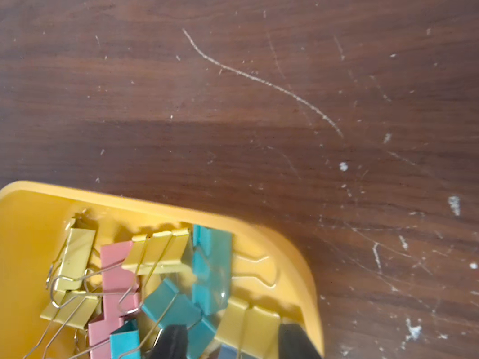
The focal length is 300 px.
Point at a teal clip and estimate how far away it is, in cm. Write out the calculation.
Position in the image: (212, 242)
Edge pixels: (193, 270), (231, 270)
Apparent span = 231 - 193 = 38 px
Real span ~ 2.6 cm
Depth = focal length * real span / apparent span = 300 * 2.6 / 38 = 20.5 cm
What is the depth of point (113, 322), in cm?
23.1
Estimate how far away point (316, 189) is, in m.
0.190
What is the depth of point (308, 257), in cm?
18.9
